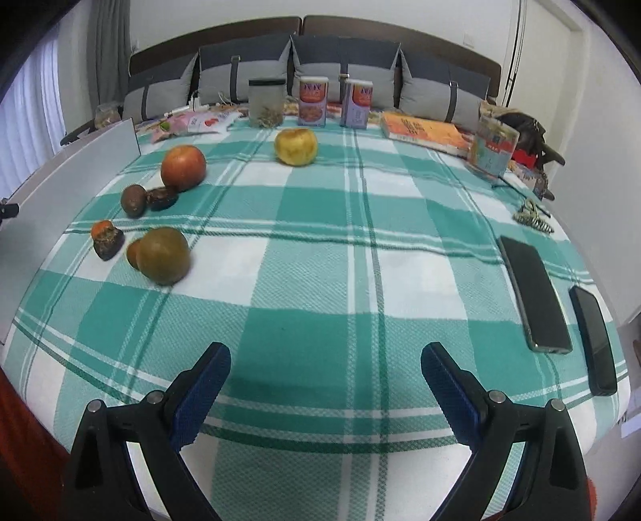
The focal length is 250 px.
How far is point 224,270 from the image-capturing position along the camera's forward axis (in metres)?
0.20

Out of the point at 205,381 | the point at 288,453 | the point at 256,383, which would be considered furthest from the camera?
the point at 256,383

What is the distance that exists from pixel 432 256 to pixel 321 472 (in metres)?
0.21

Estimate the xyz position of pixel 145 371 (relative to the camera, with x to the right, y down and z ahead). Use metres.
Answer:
(-0.130, 0.069, 0.134)

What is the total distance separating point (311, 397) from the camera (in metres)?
0.14

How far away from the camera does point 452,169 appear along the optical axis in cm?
39.8

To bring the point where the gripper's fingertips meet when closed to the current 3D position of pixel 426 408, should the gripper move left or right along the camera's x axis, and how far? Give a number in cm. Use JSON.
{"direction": "right", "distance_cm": 6.6}

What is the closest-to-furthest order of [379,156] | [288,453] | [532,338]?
[288,453], [532,338], [379,156]

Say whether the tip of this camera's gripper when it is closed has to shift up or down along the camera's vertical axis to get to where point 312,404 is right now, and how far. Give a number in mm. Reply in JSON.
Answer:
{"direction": "down", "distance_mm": 43}

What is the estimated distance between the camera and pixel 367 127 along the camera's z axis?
517 mm

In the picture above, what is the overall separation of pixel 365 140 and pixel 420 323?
0.41 m

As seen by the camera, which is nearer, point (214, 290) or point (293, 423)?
point (293, 423)

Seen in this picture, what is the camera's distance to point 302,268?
0.21 meters

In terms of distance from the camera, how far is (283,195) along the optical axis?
282mm

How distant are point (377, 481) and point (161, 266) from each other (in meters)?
0.21

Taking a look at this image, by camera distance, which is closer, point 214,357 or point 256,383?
point 214,357

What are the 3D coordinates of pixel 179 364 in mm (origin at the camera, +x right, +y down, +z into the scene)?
(-101, 62, 143)

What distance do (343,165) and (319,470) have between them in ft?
1.21

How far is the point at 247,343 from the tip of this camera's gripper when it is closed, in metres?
0.06

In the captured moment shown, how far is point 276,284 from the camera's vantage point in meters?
0.20

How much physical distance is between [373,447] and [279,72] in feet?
4.87

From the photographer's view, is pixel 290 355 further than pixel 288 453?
Yes

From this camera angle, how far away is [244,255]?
0.21 metres

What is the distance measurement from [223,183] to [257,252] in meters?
0.15

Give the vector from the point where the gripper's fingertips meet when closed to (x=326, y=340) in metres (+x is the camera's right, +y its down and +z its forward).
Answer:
(0.000, 0.009, 0.038)

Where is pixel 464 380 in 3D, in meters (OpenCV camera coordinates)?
(0.052, 0.039, 0.075)

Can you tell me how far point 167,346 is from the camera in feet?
0.49
